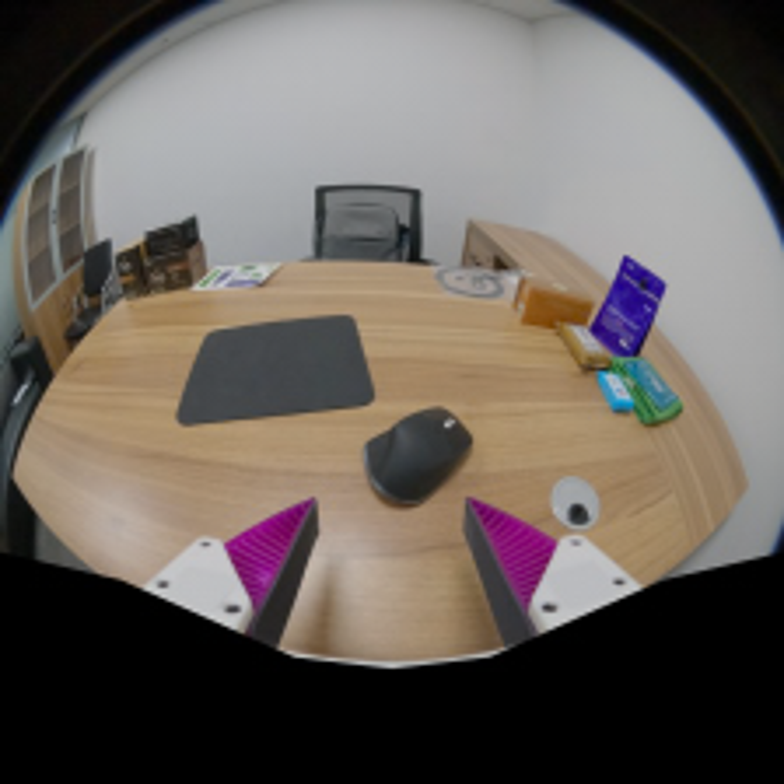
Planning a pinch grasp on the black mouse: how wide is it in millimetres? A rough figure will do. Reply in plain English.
I'd put it at 64 mm.
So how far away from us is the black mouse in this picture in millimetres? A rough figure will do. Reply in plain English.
Maybe 264 mm.
